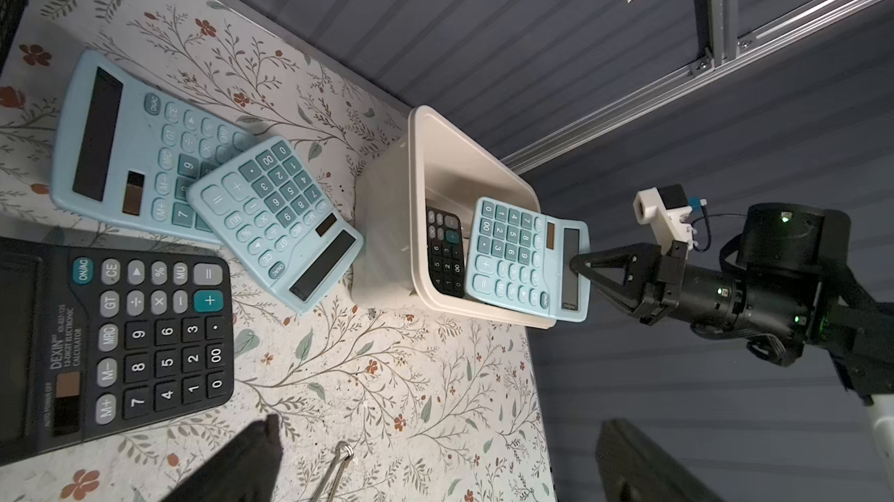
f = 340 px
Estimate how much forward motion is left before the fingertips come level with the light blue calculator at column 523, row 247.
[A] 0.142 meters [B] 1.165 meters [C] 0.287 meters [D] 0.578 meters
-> [C]
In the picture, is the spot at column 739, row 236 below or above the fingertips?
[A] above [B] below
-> [A]
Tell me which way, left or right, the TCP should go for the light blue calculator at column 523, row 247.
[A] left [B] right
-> [B]
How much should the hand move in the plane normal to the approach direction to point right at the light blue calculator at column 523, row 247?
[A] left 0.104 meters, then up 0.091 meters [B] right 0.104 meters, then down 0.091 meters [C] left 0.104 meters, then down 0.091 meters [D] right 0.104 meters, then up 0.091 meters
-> [B]
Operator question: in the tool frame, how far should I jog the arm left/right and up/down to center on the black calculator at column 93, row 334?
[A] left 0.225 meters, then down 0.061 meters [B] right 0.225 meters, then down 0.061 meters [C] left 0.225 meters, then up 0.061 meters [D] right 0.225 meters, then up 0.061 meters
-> [A]
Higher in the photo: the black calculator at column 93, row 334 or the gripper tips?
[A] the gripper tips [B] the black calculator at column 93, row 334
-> [B]
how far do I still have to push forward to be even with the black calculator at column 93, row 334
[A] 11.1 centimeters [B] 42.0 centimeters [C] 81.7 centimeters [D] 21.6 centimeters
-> [A]
